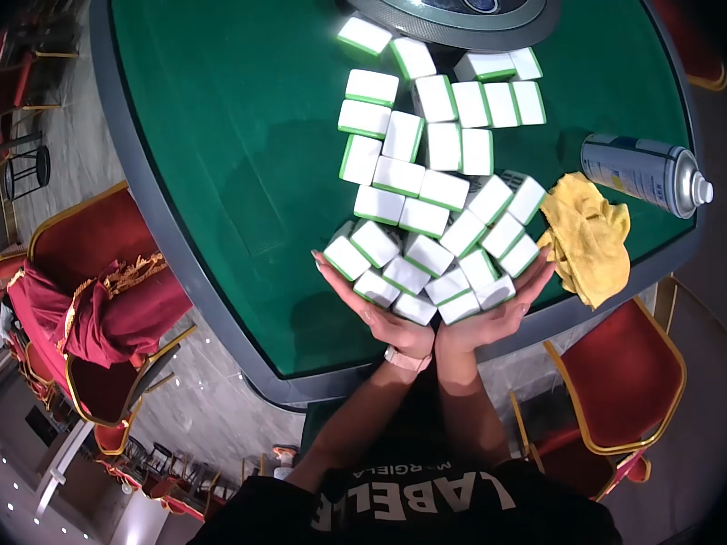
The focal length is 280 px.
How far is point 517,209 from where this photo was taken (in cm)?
23.0

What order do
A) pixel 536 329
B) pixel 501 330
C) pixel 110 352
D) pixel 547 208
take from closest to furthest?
pixel 501 330 < pixel 547 208 < pixel 536 329 < pixel 110 352

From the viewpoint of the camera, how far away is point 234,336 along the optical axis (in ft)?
1.300

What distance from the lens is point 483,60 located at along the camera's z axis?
0.569ft

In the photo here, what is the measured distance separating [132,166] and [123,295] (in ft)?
1.279

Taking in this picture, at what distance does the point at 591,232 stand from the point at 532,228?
0.261ft

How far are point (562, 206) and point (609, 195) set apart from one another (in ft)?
0.322

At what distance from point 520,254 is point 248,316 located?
1.198 feet

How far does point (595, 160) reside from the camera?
216mm

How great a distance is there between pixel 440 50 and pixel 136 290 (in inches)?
30.10

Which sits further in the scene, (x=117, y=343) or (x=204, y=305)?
(x=117, y=343)

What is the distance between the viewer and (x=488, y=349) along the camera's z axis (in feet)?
1.285

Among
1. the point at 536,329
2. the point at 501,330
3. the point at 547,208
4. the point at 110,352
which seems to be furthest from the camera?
the point at 110,352

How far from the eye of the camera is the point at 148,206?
31.8 centimetres

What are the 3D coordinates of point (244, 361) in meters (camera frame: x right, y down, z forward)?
(-0.198, 0.149, 0.422)

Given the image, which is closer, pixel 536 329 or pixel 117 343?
pixel 536 329

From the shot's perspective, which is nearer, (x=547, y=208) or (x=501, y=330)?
(x=501, y=330)

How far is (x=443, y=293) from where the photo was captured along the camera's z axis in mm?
276

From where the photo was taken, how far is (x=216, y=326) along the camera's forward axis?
396 mm

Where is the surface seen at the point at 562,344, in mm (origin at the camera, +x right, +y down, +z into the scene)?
(1243, 435, 1375)

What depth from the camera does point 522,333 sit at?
360 millimetres

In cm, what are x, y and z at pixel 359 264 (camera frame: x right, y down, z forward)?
(-0.4, -0.8, 27.0)

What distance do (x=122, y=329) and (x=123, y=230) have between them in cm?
25.1
